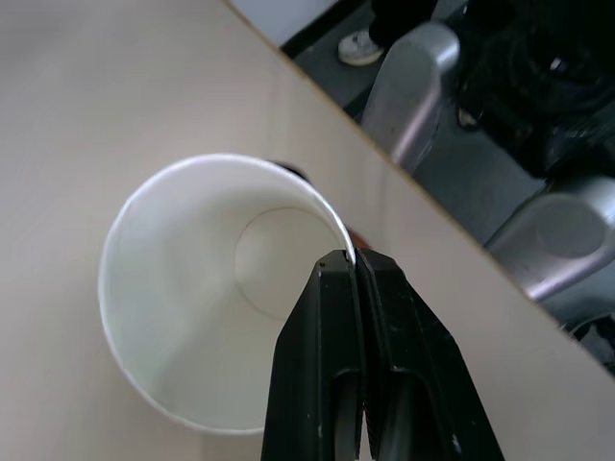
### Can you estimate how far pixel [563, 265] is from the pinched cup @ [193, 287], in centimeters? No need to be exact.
40

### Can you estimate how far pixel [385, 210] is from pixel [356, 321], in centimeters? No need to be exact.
22

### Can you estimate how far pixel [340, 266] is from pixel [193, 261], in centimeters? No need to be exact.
8

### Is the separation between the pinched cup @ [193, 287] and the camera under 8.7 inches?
yes

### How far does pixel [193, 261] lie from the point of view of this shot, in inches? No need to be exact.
6

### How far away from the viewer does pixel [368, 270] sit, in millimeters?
80

